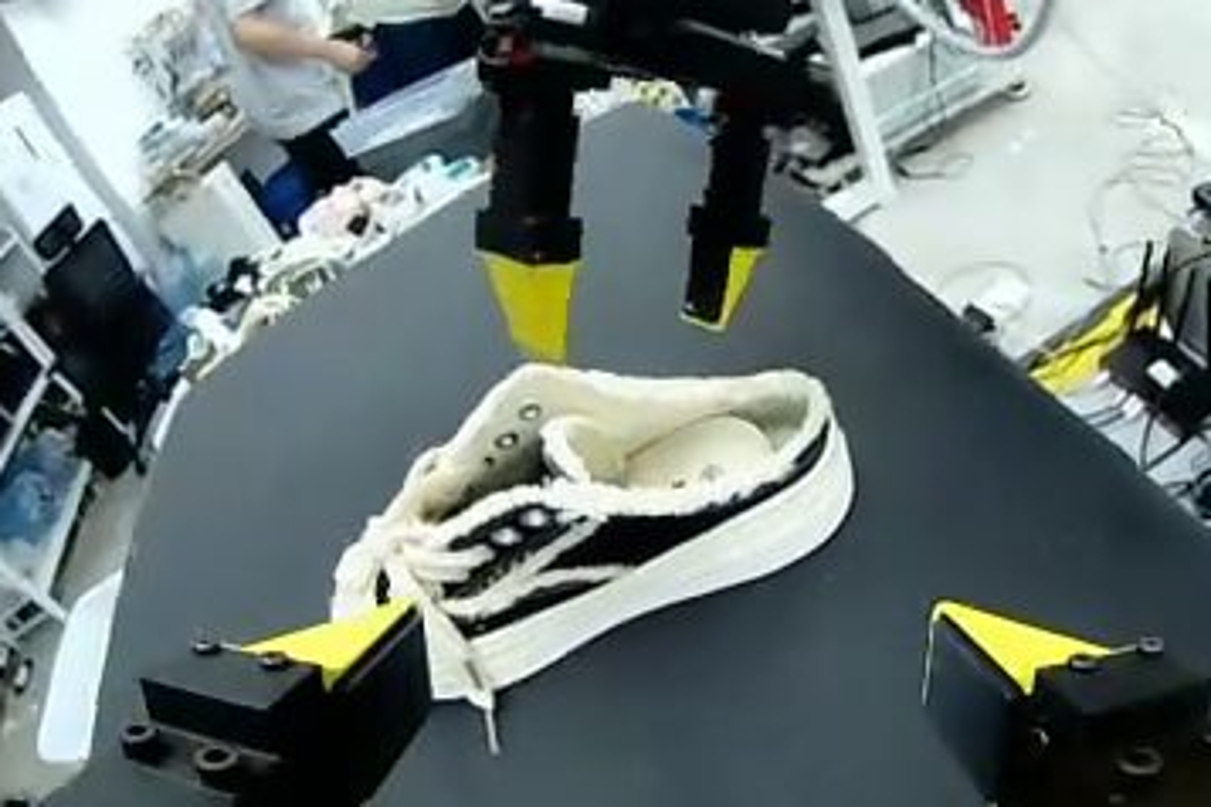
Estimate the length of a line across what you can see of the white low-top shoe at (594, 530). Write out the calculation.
Physical size ≈ 11.9 cm
Edges: (504, 379), (645, 615)
Apparent size = sqrt((645 - 504)^2 + (615 - 379)^2) = 275 px
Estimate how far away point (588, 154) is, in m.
0.692
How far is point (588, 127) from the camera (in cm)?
74.9
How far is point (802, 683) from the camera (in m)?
0.255
